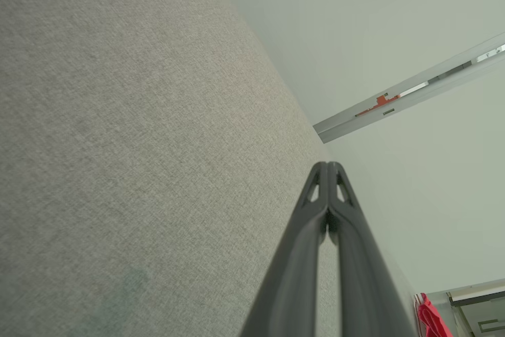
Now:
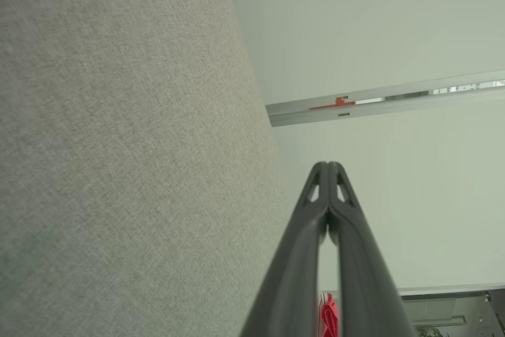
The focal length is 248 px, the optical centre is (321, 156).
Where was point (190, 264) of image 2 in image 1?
hidden
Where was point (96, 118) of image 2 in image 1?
[186, 165]
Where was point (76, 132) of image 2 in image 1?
[175, 178]
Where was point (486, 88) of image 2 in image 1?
out of view
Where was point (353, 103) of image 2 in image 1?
[397, 97]
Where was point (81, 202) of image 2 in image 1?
[190, 230]
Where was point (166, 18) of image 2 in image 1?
[215, 75]
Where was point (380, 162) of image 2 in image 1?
[441, 148]
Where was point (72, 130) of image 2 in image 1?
[172, 178]
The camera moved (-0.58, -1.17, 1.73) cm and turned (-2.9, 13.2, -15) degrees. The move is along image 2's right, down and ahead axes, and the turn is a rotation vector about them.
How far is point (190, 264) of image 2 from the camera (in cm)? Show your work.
In image 1: hidden, so can't triangulate
Estimated depth ≈ 20.7 cm
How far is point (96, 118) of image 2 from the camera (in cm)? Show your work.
In image 1: (186, 165)
Lens distortion: too large to triangulate
Estimated depth ≈ 14.4 cm
